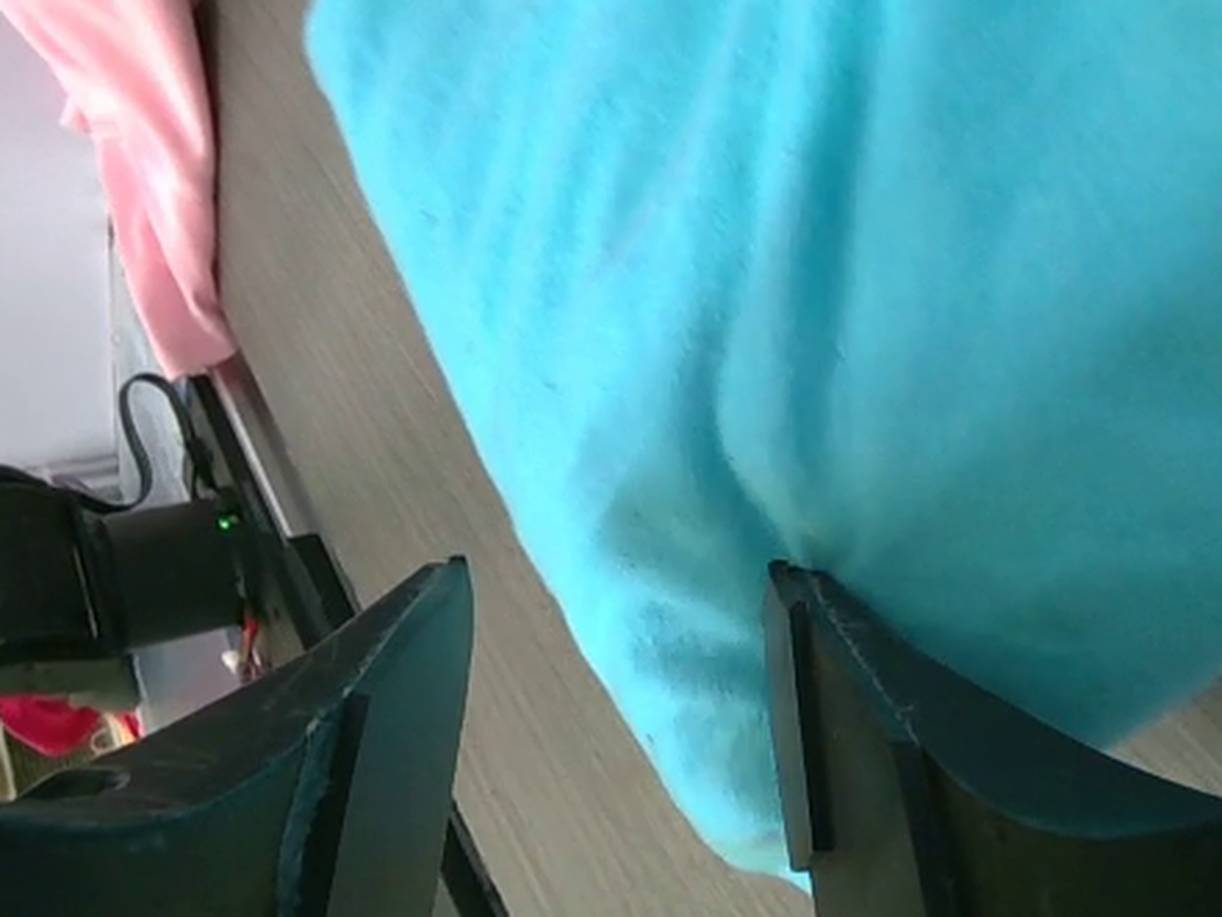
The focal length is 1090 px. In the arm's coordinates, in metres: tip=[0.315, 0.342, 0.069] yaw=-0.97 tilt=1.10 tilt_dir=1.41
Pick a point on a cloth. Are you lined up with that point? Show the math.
Cloth: at (971, 206)
Where the gripper would land if it went straight down: (697, 569)
Offset right in the picture ≈ 0.040 m
Offset up in the picture ≈ 0.051 m
Picture right, in the arm's axes = (cos(yaw), sin(yaw)) = (cos(-0.97), sin(-0.97)) = (0.565, -0.825)
Picture up, in the arm's axes = (-sin(yaw), cos(yaw)) = (0.825, 0.565)
Move = offset right × picture right + offset up × picture up = 0.040 × (0.565, -0.825) + 0.051 × (0.825, 0.565) = (0.065, -0.004) m
New position = tip + move = (0.315, 0.342) + (0.065, -0.004) = (0.380, 0.338) m
Length of the move = √(0.065² + (-0.004)²) = 0.065 m
Lined up (within 0.02 m)? 0.065 ≥ 0.02, so no
